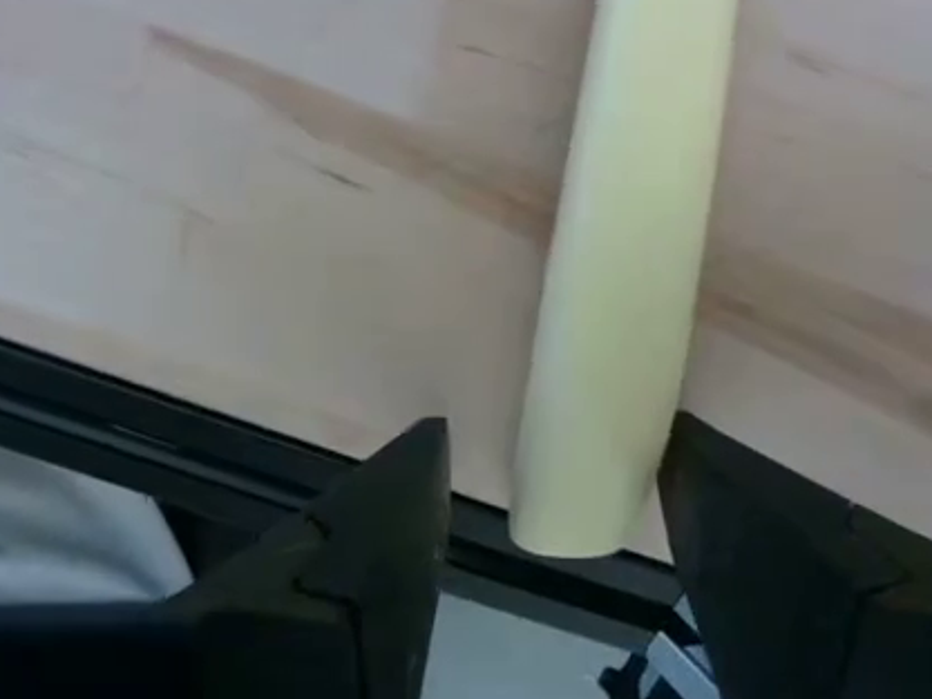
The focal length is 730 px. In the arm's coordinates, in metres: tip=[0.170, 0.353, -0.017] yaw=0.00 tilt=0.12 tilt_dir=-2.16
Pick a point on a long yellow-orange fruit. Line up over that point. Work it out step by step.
Long yellow-orange fruit: at (626, 249)
Going straight down, the gripper lands at: (571, 455)
Error right in the image ≈ 0.004 m
Error up in the image ≈ 0.038 m
Image right, in the arm's axes = (cos(yaw), sin(yaw)) = (cos(0.00), sin(0.00)) = (1.000, 0.000)
Image up, in the arm's axes = (-sin(yaw), cos(yaw)) = (0.000, 1.000)
Move = error right × image right + error up × image up = 0.004 × (1.000, 0.000) + 0.038 × (0.000, 1.000) = (0.004, 0.038) m
Goal = tip + move = (0.170, 0.353) + (0.004, 0.038) = (0.174, 0.391) m
Distance to move = √(0.004² + 0.038²) = 0.038 m
Lined up already (within 0.02 m)? 0.038 ≥ 0.02, so no
